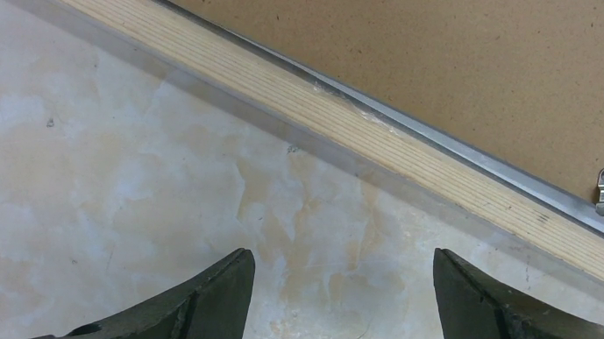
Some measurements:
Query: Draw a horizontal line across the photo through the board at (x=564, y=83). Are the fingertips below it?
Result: yes
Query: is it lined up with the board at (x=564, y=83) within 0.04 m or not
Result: no
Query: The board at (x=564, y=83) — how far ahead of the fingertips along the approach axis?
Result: 0.084 m
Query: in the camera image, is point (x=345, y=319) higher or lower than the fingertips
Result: lower
